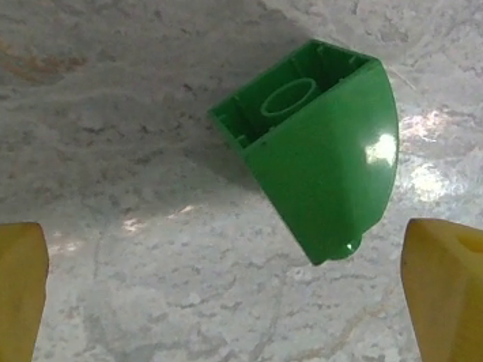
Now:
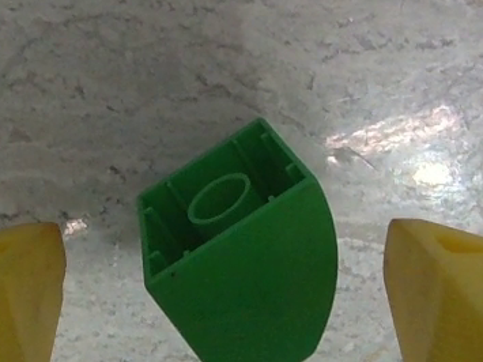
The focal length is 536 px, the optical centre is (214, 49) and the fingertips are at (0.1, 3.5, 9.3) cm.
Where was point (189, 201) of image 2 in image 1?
[260, 103]
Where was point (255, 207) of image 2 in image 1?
[325, 90]
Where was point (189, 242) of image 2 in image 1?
[269, 126]
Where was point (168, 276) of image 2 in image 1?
[259, 145]
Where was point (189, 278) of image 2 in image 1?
[277, 147]
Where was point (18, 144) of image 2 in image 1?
[104, 64]
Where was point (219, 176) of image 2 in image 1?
[286, 82]
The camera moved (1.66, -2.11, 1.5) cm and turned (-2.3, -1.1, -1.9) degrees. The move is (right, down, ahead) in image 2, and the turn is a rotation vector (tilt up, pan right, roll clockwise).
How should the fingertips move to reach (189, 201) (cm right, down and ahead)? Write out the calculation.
Same point in image 1: (260, 103)
Lens distortion: small
Corrected for the turn = (260, 103) rotated by (2.3, 1.1, 1.9) degrees = (269, 83)
Parallax in y = 83 - 201 = -118 px
Pixels from centre = 83 - 49 = 34 px
Depth = (focal length * move down - pixels from centre * move ahead) / parallax = (536 * (-2.11) - 34 * 1.5) / (-118) = (-1130.96 - 51) / (-118) = -1181.96 / (-118) = 10.0 cm
Right of the camera = (x - centre x) * depth / focal length = (189 - 214) * 10.0 / 536 = -0.5 cm
Down from the camera = (y - centre y) * depth / focal length = (201 - 49) * 10.0 / 536 = 2.8 cm
Offset = (right, down, depth) - fingertips = (-0.5, 2.8, 10.0) - (0.1, 3.5, 9.3) = (-0.6, -0.7, 0.7) cm
Between the fingers? maybe
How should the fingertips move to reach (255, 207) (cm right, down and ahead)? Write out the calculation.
Same point in image 1: (325, 90)
Lens distortion: small
Corrected for the turn = (325, 90) rotated by (2.3, 1.1, 1.9) degrees = (334, 72)
Parallax in y = 72 - 207 = -135 px
Pixels from centre = 72 - 49 = 23 px
Depth = (focal length * move down - pixels from centre * move ahead) / parallax = (536 * (-2.11) - 23 * 1.5) / (-135) = (-1130.96 - 34.5) / (-135) = -1165.46 / (-135) = 8.6 cm
Right of the camera = (x - centre x) * depth / focal length = (255 - 214) * 8.6 / 536 = 0.7 cm
Down from the camera = (y - centre y) * depth / focal length = (207 - 49) * 8.6 / 536 = 2.5 cm
Offset = (right, down, depth) - fingertips = (0.7, 2.5, 8.6) - (0.1, 3.5, 9.3) = (0.6, -1.0, -0.7) cm
Between the fingers? maybe
